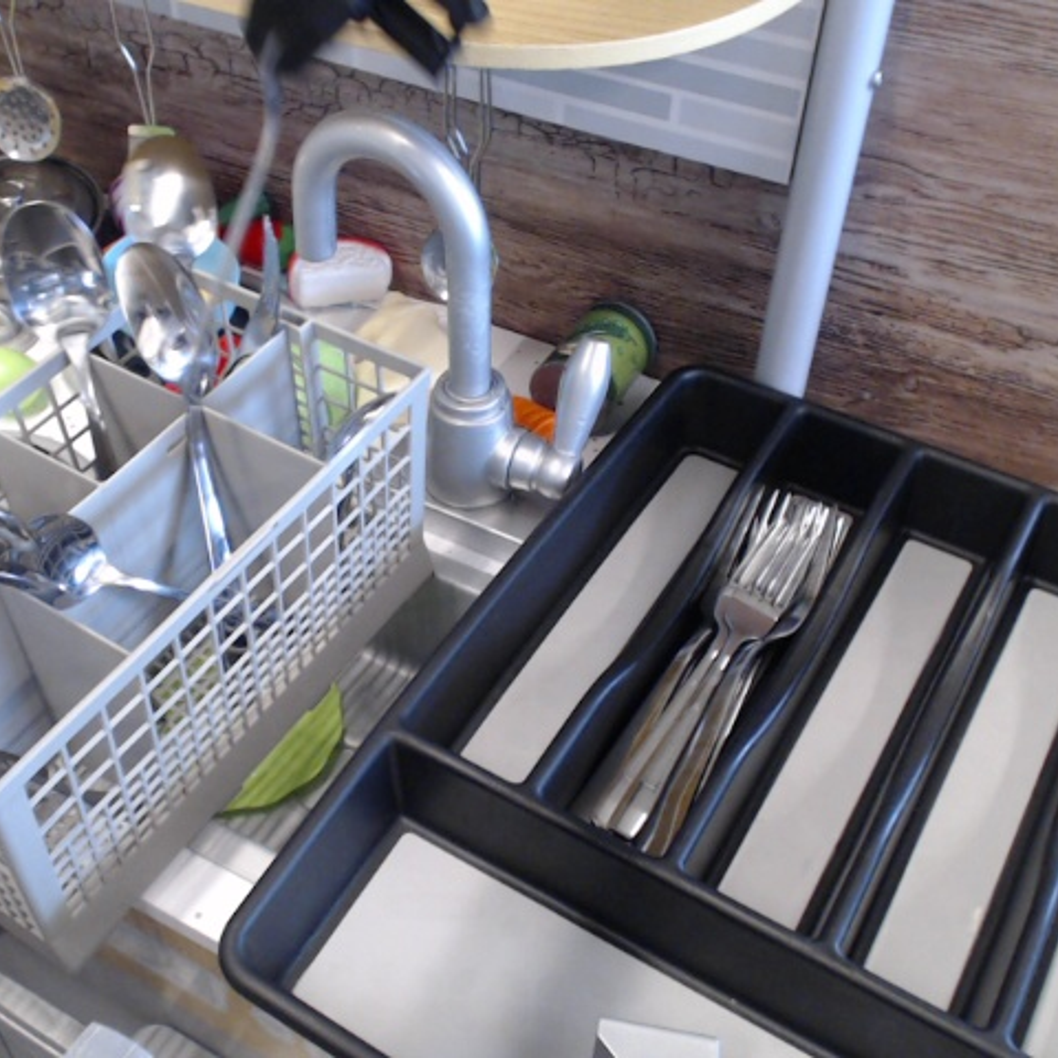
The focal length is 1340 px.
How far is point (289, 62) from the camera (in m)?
0.445
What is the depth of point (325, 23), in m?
0.424
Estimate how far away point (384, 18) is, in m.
0.423
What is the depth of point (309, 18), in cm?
42.6
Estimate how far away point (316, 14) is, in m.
0.423
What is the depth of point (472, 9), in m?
0.410
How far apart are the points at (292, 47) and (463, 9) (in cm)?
6.5
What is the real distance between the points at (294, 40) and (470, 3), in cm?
6.3
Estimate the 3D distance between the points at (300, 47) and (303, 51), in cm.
0.2
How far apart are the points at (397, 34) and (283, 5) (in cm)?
4.8
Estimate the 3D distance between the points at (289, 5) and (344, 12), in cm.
4.8
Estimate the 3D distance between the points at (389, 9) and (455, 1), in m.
0.024
